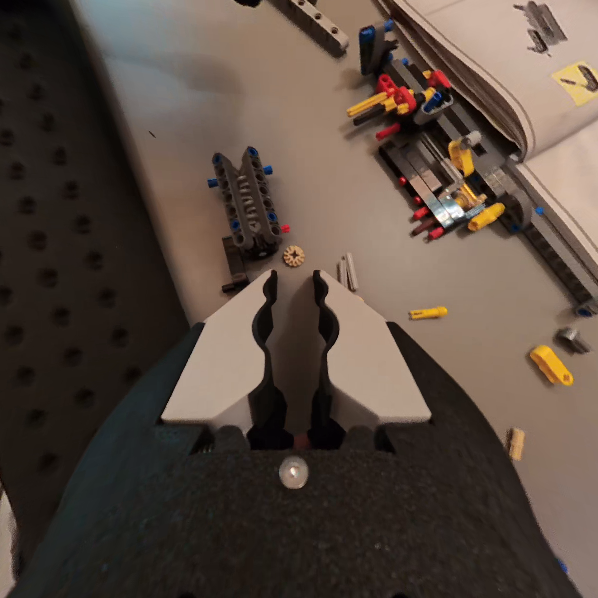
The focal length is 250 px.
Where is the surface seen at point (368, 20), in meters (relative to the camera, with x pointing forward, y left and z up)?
(0.185, -0.051, 0.206)

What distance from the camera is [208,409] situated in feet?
0.213

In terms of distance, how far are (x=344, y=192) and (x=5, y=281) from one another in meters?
0.192

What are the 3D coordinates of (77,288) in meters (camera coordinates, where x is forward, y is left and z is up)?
(0.128, 0.113, 0.005)

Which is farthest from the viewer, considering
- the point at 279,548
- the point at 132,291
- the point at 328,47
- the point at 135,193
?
the point at 328,47

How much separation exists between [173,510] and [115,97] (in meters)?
0.235

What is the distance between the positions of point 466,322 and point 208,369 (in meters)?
0.153

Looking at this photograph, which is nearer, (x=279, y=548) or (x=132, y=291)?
(x=279, y=548)

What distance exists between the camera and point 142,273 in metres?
0.134

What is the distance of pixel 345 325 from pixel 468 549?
62 millimetres

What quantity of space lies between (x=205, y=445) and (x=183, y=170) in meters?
0.165

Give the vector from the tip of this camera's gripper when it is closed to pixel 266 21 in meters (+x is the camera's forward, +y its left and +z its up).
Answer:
(0.029, 0.023, 0.185)

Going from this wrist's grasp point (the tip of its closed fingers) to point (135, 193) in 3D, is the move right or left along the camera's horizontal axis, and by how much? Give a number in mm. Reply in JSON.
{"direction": "left", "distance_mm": 98}

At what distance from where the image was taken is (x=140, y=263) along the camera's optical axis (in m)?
0.136

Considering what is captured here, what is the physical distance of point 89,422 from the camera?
119mm

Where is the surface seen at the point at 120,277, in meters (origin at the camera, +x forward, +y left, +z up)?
(0.130, 0.093, 0.011)

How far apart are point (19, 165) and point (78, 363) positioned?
114 mm

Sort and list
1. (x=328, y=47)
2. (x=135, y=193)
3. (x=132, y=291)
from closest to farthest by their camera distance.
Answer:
(x=132, y=291)
(x=135, y=193)
(x=328, y=47)

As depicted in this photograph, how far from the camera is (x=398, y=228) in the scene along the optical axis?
0.163 meters

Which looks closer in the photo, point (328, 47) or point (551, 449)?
point (551, 449)

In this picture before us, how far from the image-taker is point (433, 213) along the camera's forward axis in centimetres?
15.6

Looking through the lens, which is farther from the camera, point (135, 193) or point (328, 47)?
point (328, 47)

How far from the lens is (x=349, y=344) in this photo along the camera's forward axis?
0.278ft

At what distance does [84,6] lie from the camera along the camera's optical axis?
0.582ft

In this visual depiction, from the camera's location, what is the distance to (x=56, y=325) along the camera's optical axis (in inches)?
4.92

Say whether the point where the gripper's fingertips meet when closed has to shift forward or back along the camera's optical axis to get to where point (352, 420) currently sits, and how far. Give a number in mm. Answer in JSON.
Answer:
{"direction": "back", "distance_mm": 84}

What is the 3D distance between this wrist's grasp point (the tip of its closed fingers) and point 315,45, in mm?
170
